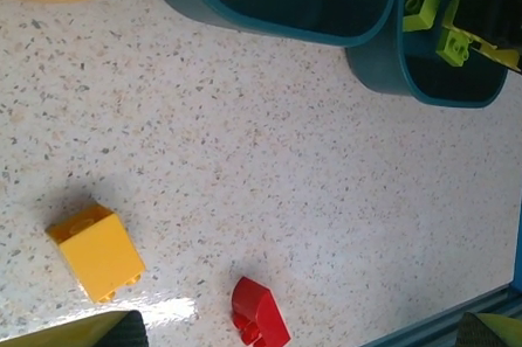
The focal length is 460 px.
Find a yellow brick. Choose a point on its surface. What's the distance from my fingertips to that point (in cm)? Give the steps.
Where the fingertips would meet: at (301, 335), depth ≈ 9.3 cm
Yellow brick: at (96, 252), depth ≈ 23.3 cm
Ahead = object depth − fingertip depth = 23.3 − 9.3 = 14.0 cm
Right of the fingertips ≈ -10.3 cm
Down from the fingertips ≈ 0.9 cm
Distance = √(ahead² + right² + down²) = √(14.0² + (-10.3)² + 0.9²) = 17.4 cm
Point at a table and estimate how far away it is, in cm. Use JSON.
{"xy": [308, 169], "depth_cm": 36.1}
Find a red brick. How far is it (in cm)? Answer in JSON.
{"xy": [260, 314], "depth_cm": 30.8}
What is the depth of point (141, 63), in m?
0.268
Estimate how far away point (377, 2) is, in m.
0.306
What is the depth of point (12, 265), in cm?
23.7
